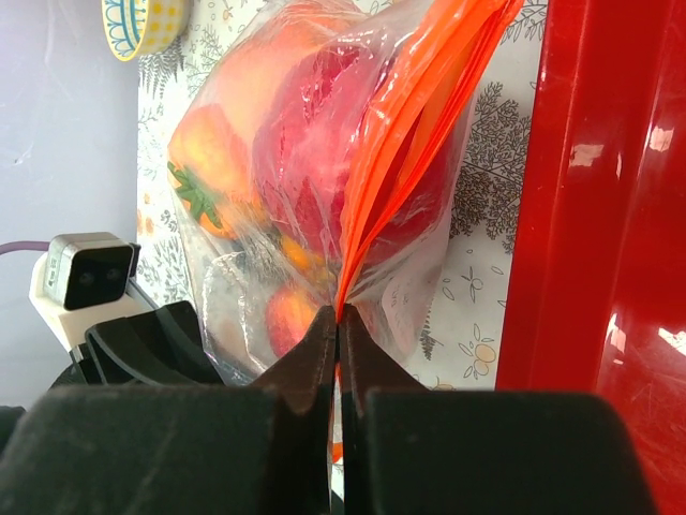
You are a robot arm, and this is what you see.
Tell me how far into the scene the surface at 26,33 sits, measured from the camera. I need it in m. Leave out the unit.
0.464
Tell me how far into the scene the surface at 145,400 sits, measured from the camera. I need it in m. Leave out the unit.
0.033
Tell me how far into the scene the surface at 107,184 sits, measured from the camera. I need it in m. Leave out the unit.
0.583
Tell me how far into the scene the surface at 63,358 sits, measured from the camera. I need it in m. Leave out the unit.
0.640
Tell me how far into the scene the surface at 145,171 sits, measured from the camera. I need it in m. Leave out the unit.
0.553
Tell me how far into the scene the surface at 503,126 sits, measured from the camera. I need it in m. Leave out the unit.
0.222
